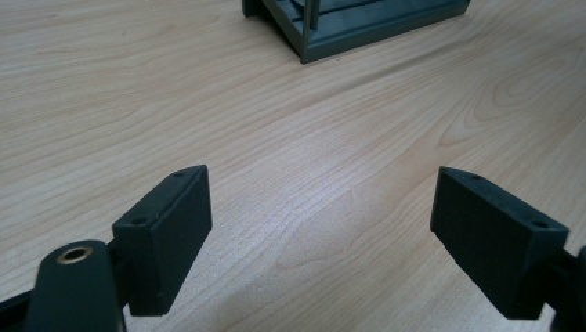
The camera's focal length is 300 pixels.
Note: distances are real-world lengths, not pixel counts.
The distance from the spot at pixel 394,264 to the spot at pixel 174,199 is 103 mm.
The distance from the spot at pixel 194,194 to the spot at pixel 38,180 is 118 mm.
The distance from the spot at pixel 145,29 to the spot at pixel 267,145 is 166 mm.
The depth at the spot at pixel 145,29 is 249 mm.
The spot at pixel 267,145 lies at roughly 175 mm from the camera.
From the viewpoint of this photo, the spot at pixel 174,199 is 73 mm away.
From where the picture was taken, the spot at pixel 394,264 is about 134 mm away.
